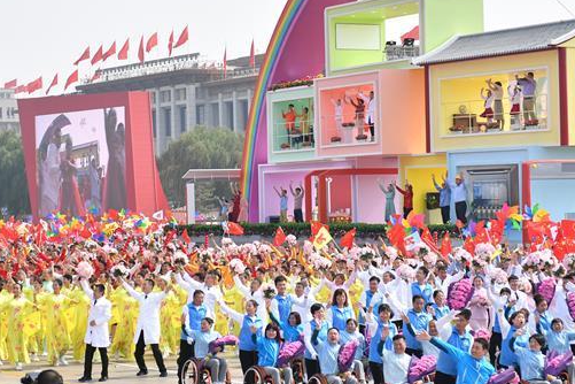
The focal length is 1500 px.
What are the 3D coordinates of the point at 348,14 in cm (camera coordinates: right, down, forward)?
(191, -557, 4684)

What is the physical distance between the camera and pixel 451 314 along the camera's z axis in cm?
1707

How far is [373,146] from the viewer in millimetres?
43880

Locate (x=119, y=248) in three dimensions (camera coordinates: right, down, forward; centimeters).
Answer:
(-380, 129, 3396)

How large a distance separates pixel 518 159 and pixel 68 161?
81.8ft

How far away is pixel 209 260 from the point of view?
93.7ft

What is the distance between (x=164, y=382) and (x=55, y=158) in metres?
38.8

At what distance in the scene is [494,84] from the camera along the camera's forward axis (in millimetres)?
41452

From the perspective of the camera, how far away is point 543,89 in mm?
39625

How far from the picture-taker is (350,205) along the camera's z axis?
46.9 metres

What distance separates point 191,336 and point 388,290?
319 cm

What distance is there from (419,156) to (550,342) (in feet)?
85.1

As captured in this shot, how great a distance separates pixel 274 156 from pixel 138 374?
26.5 metres

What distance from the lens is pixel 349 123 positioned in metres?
45.3

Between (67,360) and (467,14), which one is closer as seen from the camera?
(67,360)

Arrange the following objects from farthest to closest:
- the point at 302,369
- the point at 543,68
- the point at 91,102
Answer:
the point at 91,102 → the point at 543,68 → the point at 302,369

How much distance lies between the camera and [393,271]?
23.7 meters

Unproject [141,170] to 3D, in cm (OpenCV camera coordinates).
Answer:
(-563, -82, 5770)

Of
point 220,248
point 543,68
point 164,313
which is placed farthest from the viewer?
point 543,68

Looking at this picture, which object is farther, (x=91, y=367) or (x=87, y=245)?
(x=87, y=245)

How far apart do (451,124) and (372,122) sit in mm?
2643

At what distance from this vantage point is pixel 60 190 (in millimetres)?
59975

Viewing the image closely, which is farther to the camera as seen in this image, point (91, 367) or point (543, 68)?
point (543, 68)
